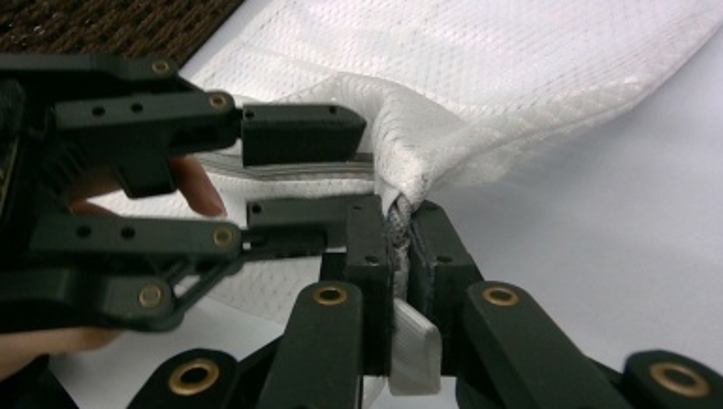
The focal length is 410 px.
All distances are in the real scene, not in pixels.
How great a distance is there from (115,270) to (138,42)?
235mm

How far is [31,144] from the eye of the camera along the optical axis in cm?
12.0

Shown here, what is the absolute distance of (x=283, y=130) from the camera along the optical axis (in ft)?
0.430

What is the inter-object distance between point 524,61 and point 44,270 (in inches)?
8.60

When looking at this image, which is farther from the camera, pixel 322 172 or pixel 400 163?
pixel 322 172

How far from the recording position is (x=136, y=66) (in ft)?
0.496

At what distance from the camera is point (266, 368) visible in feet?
0.209

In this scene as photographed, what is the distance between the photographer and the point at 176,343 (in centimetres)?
19.8

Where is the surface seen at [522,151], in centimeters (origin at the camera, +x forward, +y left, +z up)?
(17.8, -7.0, 2.3)

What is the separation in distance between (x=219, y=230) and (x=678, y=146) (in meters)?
0.177

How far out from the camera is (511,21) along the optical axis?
0.229 m

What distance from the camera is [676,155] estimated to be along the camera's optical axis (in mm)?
162

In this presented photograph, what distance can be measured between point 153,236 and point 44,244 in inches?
1.38

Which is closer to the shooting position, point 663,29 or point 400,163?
point 400,163

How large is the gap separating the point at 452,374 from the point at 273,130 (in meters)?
0.089

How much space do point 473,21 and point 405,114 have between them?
0.143 meters

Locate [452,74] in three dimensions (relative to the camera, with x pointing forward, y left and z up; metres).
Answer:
(0.223, -0.050, 0.071)

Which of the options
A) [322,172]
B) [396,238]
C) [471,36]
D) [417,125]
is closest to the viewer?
[396,238]

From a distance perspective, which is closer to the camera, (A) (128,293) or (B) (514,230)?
(A) (128,293)

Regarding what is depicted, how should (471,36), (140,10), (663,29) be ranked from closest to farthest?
1. (663,29)
2. (471,36)
3. (140,10)

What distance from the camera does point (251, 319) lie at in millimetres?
190

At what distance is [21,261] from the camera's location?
10.9 cm

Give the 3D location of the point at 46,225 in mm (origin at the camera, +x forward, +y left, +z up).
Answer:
(114, 89, -6)
